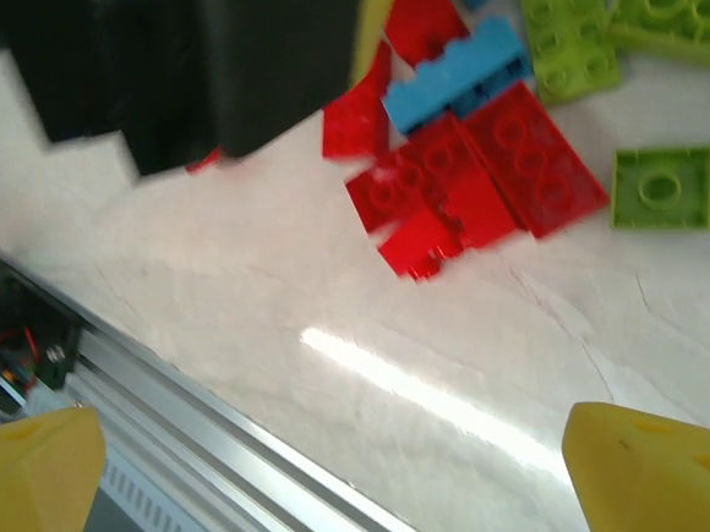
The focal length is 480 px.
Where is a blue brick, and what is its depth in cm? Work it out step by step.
Location: (478, 66)
Opposite edges: (392, 121), (518, 40)
Apparent size = sqrt((518 - 392)**2 + (121 - 40)**2) = 150 px
Real size ~ 6.3 cm
Depth = focal length * real size / apparent size = 480 * 6.3 / 150 = 20.2 cm
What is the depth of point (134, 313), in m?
0.37
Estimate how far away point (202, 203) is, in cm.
33.5
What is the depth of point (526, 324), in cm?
22.4
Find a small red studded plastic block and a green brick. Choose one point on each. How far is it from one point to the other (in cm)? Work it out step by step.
Small red studded plastic block: at (542, 179), depth ~ 20.0 cm
Green brick: at (662, 186), depth ~ 18.2 cm
Gap in the image plane ~ 3.8 cm
Depth gap = 20.0 - 18.2 = 1.8 cm
Total distance = sqrt(gap in the image plane**2 + depth gap**2) = sqrt(3.8**2 + 1.8**2) = 4.2 cm
